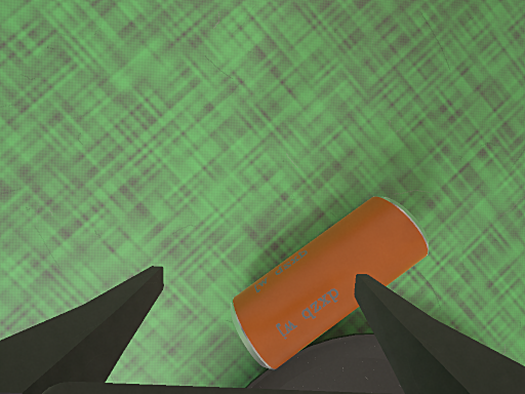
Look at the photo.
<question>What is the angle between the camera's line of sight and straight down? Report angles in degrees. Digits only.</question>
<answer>6</answer>
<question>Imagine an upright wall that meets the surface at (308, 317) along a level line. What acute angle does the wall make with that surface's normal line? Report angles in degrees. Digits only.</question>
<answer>2</answer>
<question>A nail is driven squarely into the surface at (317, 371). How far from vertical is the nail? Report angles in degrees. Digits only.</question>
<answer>1</answer>
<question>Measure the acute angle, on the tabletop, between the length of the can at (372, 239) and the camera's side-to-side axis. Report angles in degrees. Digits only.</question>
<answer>35</answer>
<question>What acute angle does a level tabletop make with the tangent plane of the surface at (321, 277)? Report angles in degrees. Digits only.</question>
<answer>29</answer>
